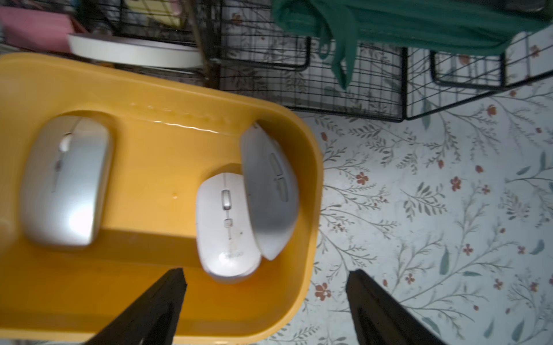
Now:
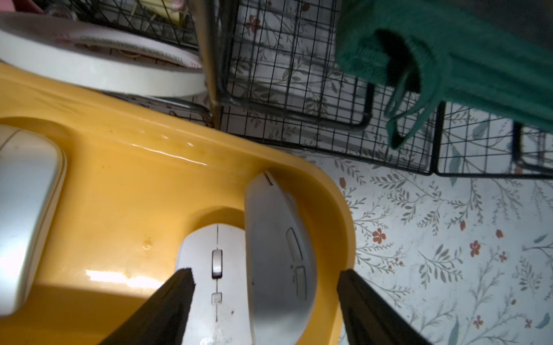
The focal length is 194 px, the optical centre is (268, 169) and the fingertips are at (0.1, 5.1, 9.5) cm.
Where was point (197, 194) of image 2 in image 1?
[207, 155]
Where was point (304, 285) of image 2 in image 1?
[285, 191]
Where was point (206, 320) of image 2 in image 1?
[222, 239]
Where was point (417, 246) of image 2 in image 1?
[399, 185]
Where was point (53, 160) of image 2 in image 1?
[105, 136]
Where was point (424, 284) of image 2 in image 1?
[410, 218]
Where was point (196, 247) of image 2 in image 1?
[209, 190]
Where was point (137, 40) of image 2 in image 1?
[152, 43]
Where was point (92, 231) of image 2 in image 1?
[135, 189]
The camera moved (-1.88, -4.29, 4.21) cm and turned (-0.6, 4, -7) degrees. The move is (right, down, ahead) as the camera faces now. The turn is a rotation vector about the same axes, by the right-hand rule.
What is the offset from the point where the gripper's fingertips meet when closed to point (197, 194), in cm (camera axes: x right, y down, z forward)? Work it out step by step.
Same point in image 1: (207, 155)
Lens distortion: small
Corrected for the turn = (207, 155) rotated by (0.6, -4, 7) degrees = (194, 144)
Shift in y = 144 − 194 = -50 px
Pixels from centre = 144 − 169 = -25 px
Depth = (focal length × move down − pixels from centre × move ahead) / shift = (194 × (-4.29) − (-25) × 4.21) / (-50) = (-832.26 − (-105.25)) / (-50) = -727.01 / (-50) = 14.5 cm
Right of the camera = (x − centre x) × depth / focal length = (197 − 268) × 14.5 / 194 = -5.3 cm
Down from the camera = (y − centre y) × depth / focal length = (194 − 169) × 14.5 / 194 = 1.9 cm
Offset = (right, down, depth) − fingertips = (-5.3, 1.9, 14.5) − (0.1, 5.1, 9.5) = (-5.4, -3.2, 5.0) cm
If I closed now, would that point be between the fingertips? no
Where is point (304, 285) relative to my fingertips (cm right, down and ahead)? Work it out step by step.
Same point in image 1: (285, 191)
Lens distortion: small
Corrected for the turn = (285, 191) rotated by (0.6, -4, 7) degrees = (269, 190)
Shift in y = 190 − 285 = -95 px
Pixels from centre = 190 − 169 = 21 px
Depth = (focal length × move down − pixels from centre × move ahead) / shift = (194 × (-4.29) − 21 × 4.21) / (-95) = (-832.26 − 88.41) / (-95) = -920.67 / (-95) = 9.7 cm
Right of the camera ≈ 1.8 cm
Down from the camera ≈ 5.4 cm
Offset = (right, down, depth) − fingertips = (1.8, 5.4, 9.7) − (0.1, 5.1, 9.5) = (1.7, 0.3, 0.2) cm
If I closed now, would that point be between the fingertips? yes
